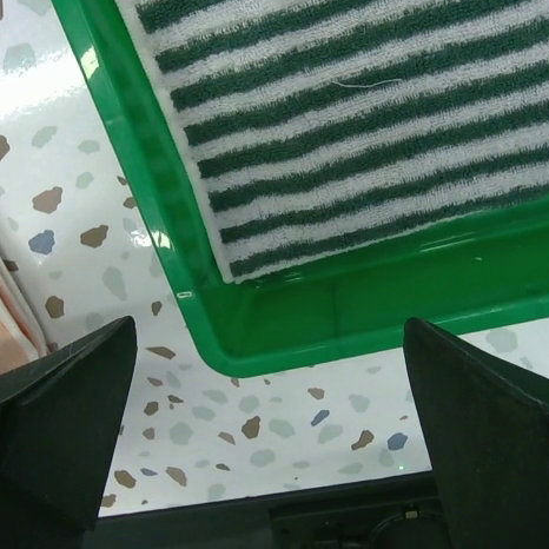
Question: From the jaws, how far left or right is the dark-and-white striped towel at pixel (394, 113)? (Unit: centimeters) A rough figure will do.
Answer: 5 cm to the right

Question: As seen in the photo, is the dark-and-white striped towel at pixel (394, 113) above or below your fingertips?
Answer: above

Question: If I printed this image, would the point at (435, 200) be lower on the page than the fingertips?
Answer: no

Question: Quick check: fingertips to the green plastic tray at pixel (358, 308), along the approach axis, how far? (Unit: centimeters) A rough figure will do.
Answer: 4 cm

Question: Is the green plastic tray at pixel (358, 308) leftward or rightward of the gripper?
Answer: right

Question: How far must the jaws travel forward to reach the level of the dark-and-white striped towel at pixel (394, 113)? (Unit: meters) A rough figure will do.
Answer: 0.10 m

